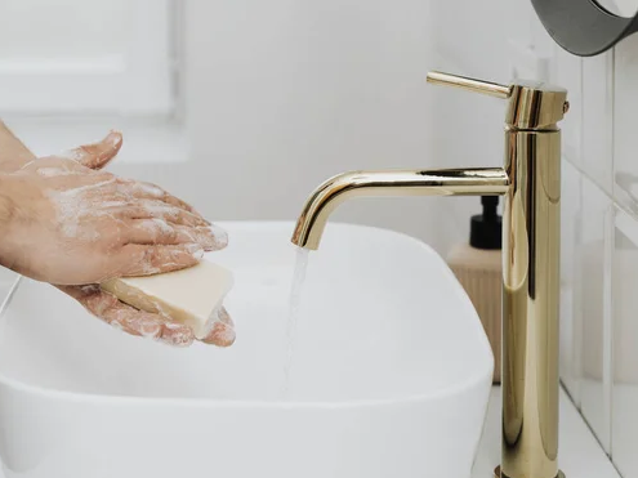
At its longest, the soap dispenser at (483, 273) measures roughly 0.6ft.
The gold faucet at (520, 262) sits 4.2ft from the camera.
